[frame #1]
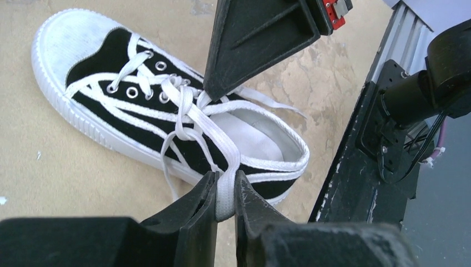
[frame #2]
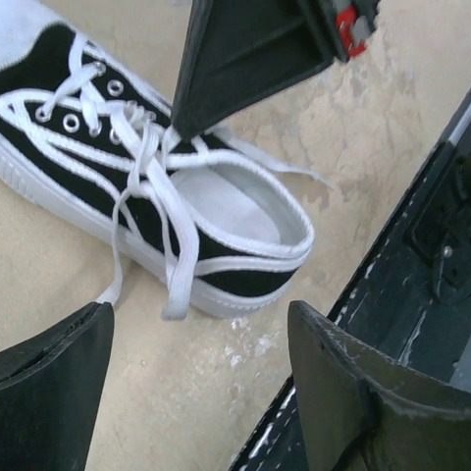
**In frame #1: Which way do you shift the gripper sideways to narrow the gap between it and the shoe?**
left

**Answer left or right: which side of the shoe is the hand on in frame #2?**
right

